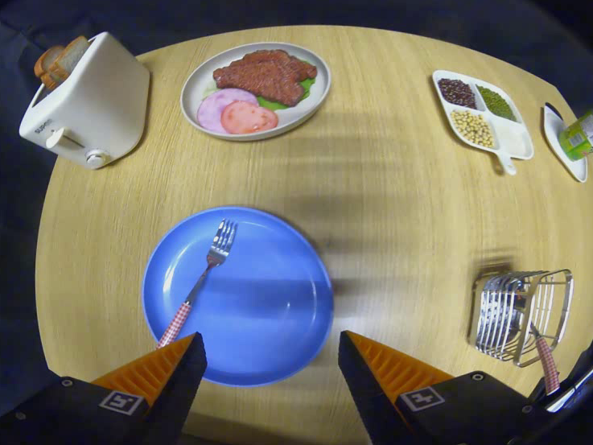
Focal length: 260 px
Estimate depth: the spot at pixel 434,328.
0.234 m

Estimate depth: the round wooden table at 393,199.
0.271 m

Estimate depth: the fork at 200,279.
0.259 m

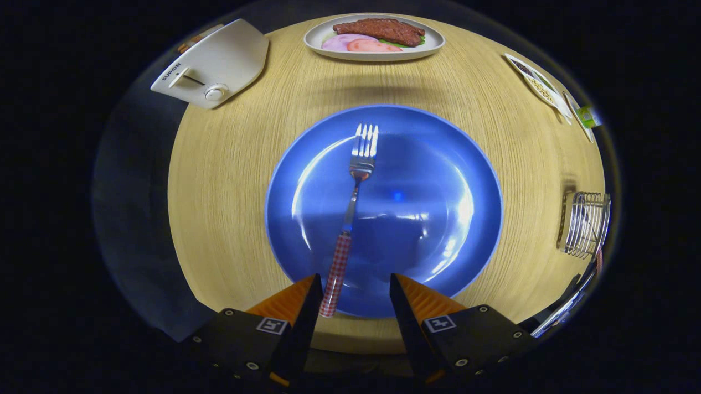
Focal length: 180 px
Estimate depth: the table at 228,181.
0.197 m

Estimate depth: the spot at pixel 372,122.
0.146 m

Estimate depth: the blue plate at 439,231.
0.147 m

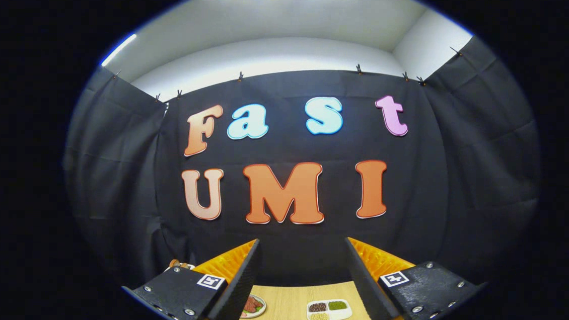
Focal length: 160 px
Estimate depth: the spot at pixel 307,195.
0.669 m

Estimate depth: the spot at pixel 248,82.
0.866 m

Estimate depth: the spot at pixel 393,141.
0.656 m

